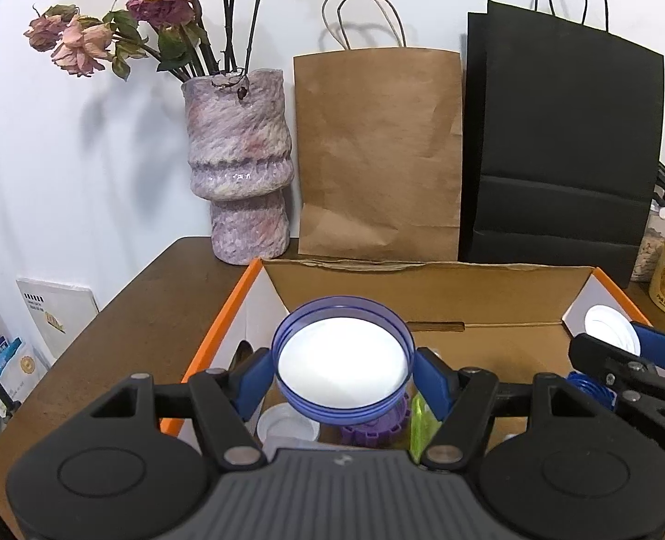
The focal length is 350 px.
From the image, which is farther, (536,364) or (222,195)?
(222,195)

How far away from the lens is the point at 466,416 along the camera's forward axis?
7.4 centimetres

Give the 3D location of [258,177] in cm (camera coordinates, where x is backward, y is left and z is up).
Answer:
(-37.4, 8.4, 10.3)

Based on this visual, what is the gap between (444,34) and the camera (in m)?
0.353

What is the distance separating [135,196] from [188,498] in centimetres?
62.5

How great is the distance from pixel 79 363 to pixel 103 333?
5.0cm

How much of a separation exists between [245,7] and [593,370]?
539 mm

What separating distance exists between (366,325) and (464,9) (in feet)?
1.402

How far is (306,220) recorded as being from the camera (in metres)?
0.453

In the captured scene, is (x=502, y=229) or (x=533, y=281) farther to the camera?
(x=502, y=229)

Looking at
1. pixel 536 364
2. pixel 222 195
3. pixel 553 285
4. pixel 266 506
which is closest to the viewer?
pixel 266 506

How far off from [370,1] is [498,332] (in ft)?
1.396

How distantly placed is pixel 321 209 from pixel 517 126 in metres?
0.262

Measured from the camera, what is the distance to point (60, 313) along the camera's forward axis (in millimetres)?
751

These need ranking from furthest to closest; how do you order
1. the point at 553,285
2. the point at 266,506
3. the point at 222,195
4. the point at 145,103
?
the point at 145,103, the point at 222,195, the point at 553,285, the point at 266,506

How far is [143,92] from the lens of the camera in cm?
45.0

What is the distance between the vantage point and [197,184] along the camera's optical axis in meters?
0.380

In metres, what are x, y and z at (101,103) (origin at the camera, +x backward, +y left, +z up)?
(-0.464, 0.418, 0.297)

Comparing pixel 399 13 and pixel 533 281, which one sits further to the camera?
pixel 399 13

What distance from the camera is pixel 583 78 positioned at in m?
0.257

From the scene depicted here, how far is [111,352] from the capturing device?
29.3cm

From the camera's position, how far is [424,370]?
0.130 m

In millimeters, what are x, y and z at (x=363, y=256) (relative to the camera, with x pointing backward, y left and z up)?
(-431, -38, 17)
